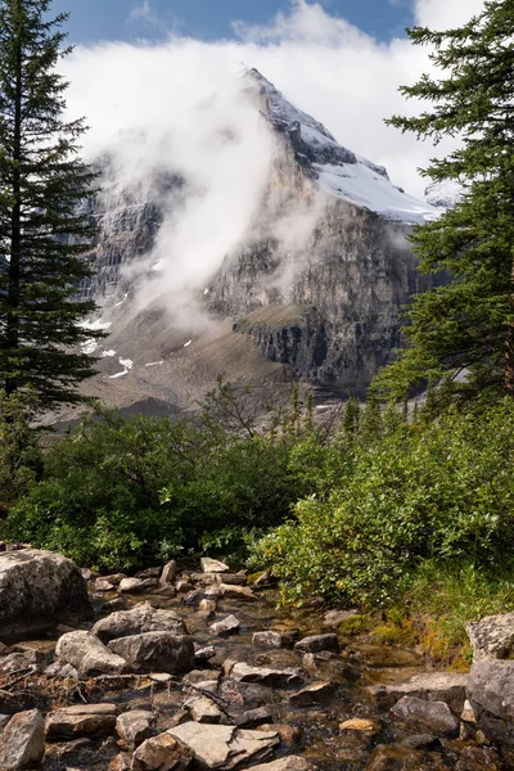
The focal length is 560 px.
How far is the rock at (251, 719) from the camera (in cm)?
538.3
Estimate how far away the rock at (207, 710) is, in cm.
540.6
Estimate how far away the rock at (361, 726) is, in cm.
534.0
